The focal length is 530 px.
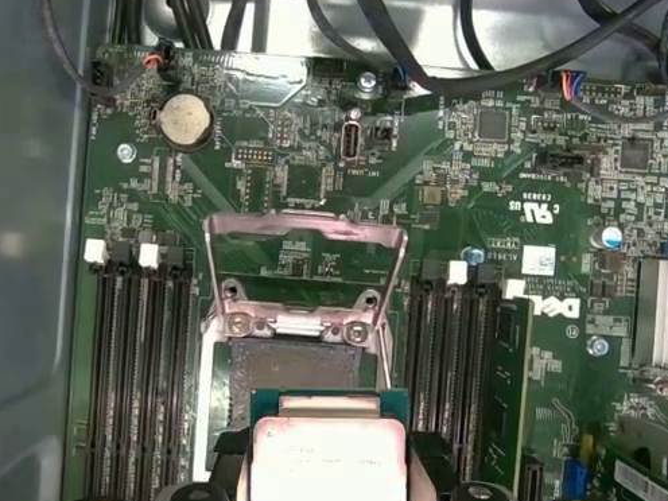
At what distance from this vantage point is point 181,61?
0.697ft

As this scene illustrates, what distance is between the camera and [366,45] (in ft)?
0.751

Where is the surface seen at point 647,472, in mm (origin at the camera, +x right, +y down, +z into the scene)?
(101, 72, 178)

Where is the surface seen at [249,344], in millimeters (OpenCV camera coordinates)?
(-34, 37, 210)

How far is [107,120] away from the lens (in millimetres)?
211

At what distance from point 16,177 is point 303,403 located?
116 mm

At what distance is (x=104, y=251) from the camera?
0.195 m

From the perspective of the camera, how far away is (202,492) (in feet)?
0.341

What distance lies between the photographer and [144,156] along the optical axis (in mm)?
212

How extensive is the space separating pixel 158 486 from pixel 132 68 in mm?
170

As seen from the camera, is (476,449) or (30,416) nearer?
(30,416)

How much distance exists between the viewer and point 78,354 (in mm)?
209

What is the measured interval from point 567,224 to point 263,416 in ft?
0.487

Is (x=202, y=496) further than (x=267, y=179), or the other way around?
(x=267, y=179)

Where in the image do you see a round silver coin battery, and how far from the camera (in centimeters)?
[186,120], 20.6 centimeters

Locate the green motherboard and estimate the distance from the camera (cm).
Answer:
(503, 175), 22.0 cm

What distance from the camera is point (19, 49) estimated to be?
0.160 m

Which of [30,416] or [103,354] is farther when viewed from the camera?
[103,354]

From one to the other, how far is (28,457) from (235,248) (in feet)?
0.355
